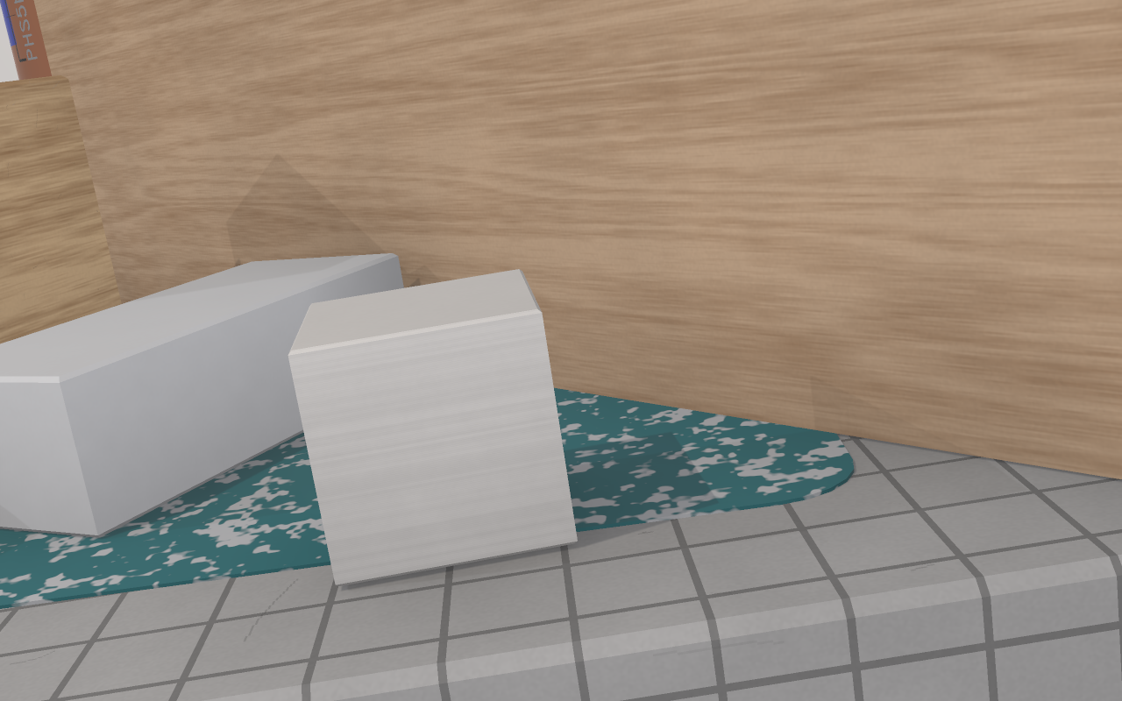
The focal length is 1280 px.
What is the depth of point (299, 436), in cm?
28.5
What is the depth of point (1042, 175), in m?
0.19
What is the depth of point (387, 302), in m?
0.22
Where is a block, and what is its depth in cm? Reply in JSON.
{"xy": [432, 427], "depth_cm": 19.5}
